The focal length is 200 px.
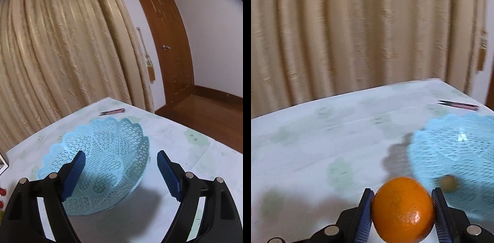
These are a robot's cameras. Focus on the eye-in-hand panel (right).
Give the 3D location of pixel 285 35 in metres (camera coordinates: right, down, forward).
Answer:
(-0.354, -0.344, 0.667)

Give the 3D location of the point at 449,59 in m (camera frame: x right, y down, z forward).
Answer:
(0.427, -0.367, 1.021)

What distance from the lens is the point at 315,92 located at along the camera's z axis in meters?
0.821

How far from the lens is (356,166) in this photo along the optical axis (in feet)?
1.006

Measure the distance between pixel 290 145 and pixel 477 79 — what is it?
143.6 centimetres

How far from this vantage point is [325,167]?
1.025ft

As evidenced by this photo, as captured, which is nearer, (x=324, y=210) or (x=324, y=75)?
(x=324, y=210)

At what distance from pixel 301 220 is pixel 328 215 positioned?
3.9cm

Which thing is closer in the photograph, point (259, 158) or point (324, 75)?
point (259, 158)

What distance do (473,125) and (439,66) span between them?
2.664 ft

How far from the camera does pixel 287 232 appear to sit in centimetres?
21.1

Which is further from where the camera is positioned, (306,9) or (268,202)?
(306,9)

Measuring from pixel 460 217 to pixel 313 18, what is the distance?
2.480 ft

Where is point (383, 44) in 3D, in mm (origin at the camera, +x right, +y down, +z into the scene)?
(42, -340, 814)

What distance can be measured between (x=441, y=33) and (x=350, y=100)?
731mm

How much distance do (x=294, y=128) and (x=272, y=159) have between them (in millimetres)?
102

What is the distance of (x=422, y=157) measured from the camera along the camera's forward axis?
0.869 feet

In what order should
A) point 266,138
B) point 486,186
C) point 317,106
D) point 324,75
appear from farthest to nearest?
point 324,75 → point 317,106 → point 266,138 → point 486,186

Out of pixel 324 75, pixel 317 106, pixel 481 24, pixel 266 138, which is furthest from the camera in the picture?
pixel 481 24

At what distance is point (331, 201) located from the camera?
252 mm

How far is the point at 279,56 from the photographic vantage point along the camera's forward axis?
28.64 inches

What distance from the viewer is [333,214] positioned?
0.232 metres

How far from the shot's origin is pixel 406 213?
9.0cm
